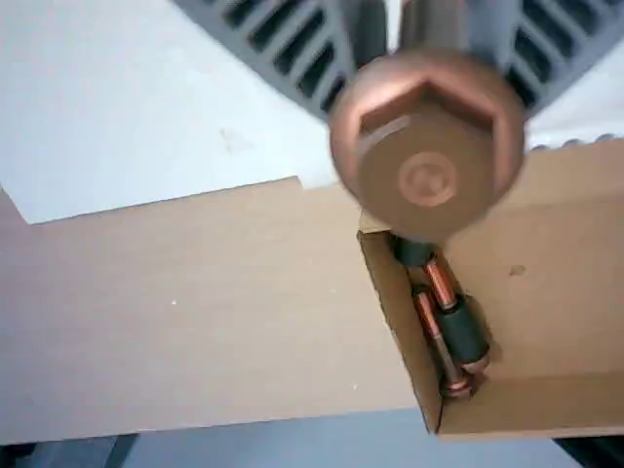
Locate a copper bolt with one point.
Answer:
(426, 161)

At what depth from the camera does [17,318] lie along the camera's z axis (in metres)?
0.40

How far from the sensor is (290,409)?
39.9cm

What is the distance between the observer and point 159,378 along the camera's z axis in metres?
0.40

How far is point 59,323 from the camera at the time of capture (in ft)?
1.32

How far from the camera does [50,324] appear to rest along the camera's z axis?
40.2cm
